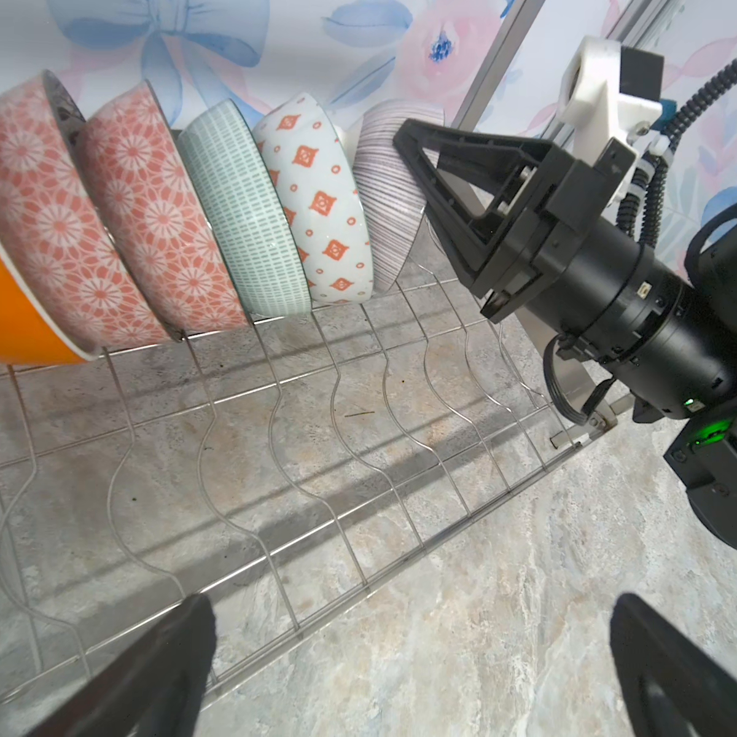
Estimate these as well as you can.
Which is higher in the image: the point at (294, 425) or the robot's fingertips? the point at (294, 425)
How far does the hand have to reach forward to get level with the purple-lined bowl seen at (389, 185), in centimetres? about 18.3 cm
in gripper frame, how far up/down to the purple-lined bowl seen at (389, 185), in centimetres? 7.4 cm up
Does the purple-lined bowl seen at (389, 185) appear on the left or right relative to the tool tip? left
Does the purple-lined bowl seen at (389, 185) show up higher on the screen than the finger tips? yes
